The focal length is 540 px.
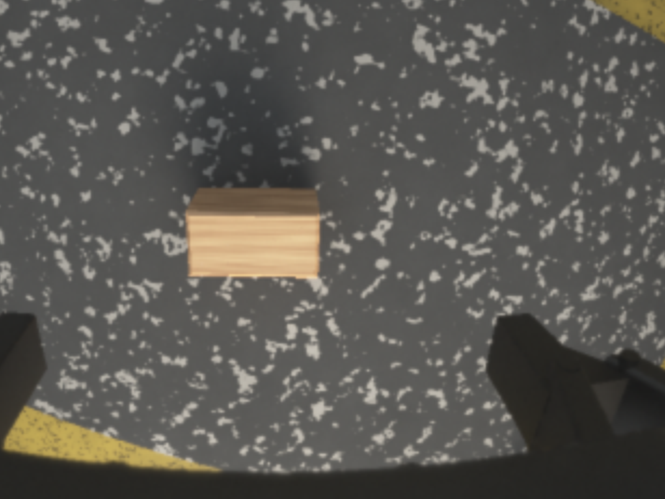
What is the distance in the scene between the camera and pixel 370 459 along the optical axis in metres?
0.27

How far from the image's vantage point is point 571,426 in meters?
0.08

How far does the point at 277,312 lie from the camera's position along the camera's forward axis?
0.23 meters

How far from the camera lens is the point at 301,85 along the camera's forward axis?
0.20 metres

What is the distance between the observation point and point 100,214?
20.9 centimetres

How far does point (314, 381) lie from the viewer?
0.25m

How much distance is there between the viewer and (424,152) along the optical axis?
0.21 m

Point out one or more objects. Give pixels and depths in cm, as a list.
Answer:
- block (253, 232): 18.3 cm

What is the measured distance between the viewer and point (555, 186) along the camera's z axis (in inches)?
8.69
